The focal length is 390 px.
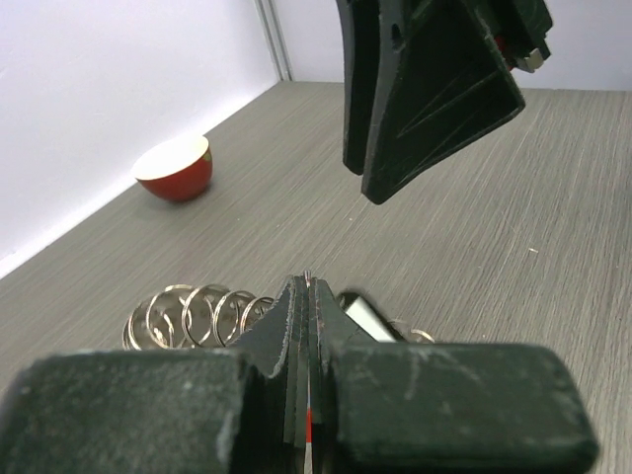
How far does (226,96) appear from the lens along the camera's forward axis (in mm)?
806

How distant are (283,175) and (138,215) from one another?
225 mm

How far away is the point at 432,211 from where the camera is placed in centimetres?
43.6

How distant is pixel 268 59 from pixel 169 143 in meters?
0.39

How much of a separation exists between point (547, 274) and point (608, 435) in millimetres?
137

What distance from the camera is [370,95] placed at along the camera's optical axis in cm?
19.6

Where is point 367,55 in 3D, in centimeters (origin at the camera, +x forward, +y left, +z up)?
(18.5, -2.4, 8.8)

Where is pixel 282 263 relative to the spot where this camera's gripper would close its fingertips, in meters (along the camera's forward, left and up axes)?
(0.280, 0.034, -0.008)

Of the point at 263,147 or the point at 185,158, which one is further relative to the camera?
the point at 263,147

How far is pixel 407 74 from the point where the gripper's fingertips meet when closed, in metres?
0.09

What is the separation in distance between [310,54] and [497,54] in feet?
2.54

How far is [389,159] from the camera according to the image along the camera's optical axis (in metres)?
0.18

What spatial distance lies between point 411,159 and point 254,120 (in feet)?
2.02

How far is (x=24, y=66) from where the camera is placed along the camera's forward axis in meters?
0.53

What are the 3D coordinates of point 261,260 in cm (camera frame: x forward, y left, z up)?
(44.1, 6.3, -2.4)

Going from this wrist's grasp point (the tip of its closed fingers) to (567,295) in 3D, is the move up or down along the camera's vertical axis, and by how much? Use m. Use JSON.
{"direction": "down", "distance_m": 0.029}

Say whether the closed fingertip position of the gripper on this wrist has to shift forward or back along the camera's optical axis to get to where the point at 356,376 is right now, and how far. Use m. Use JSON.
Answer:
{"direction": "back", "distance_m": 0.116}

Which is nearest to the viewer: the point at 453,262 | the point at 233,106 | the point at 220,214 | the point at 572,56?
the point at 453,262

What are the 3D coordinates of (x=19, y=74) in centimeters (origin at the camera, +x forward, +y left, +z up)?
(52.5, 40.7, 22.5)

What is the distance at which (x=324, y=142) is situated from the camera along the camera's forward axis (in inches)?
24.19

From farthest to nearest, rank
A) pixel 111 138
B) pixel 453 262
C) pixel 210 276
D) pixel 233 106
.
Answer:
pixel 233 106
pixel 111 138
pixel 210 276
pixel 453 262

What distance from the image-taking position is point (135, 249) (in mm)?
514

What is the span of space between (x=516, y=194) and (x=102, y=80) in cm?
62.4

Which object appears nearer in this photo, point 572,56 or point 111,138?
point 572,56

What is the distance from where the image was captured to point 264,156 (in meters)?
0.63

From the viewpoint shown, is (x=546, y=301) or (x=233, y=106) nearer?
(x=546, y=301)

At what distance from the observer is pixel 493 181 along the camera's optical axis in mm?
451
